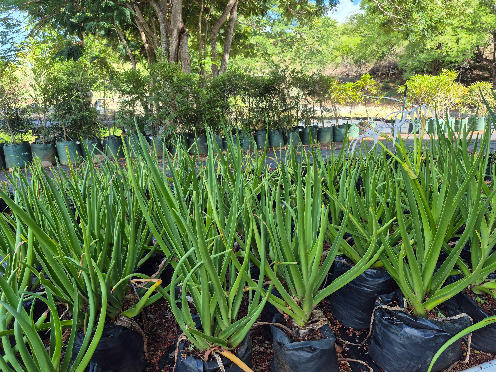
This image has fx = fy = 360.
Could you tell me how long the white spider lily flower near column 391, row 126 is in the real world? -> Roughly 22.8 centimetres.
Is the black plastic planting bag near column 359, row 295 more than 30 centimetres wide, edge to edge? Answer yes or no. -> No.
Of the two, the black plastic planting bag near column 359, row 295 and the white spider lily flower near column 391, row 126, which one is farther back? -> The black plastic planting bag.
